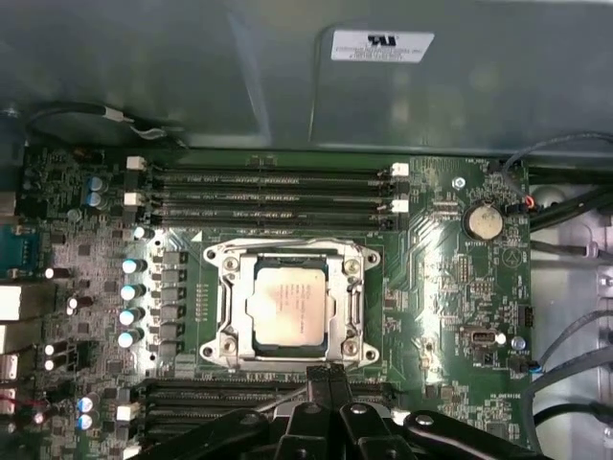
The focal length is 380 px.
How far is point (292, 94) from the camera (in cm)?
15.6
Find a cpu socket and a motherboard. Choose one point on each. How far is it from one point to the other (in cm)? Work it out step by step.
Cpu socket: at (290, 294), depth ≈ 21.3 cm
Motherboard: at (177, 285), depth ≈ 21.9 cm
Difference across the image ≈ 6.6 cm
Depth difference = 21.9 − 21.3 = 0.6 cm
Total distance = √(difference across the image² + depth difference²) = √(6.6² + 0.6²) = 6.6 cm
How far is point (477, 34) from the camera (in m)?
0.111
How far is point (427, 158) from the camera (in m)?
0.229
